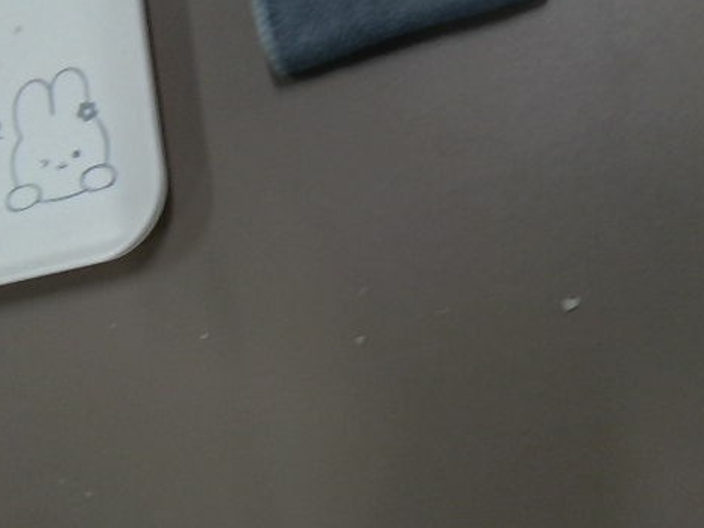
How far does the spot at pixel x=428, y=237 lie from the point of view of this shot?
29.1 cm.
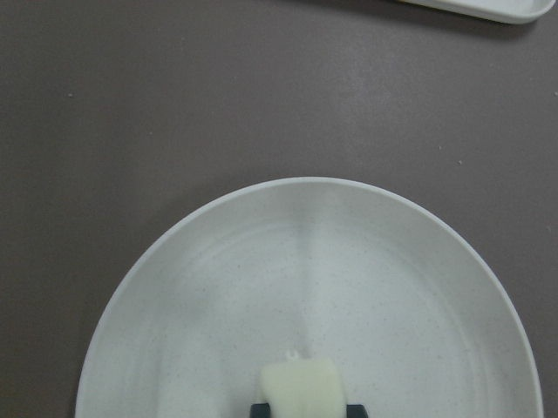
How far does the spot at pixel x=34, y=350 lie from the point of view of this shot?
18.7 cm.
